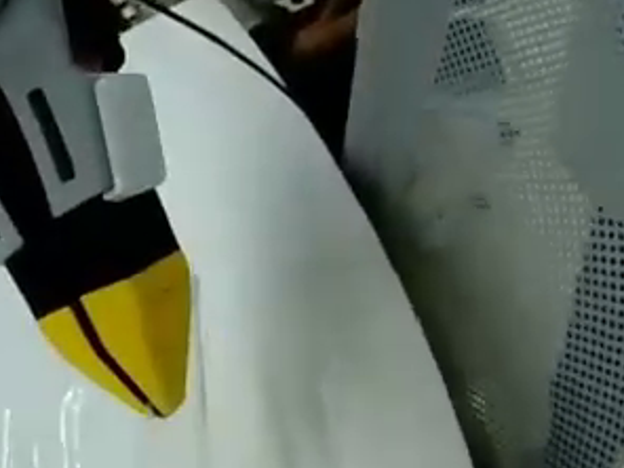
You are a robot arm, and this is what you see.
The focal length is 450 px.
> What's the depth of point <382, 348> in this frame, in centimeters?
It's roughly 20.9 centimeters from the lens.
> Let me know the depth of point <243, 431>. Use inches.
The camera is 7.8 inches from point <243, 431>.
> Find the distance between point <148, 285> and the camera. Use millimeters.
The camera is 127 millimeters from point <148, 285>.
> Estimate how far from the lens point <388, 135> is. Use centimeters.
Looks like 24.9 centimeters.
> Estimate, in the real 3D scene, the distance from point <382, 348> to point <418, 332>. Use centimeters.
Around 2.0 centimeters.
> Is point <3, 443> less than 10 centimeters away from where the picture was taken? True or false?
false
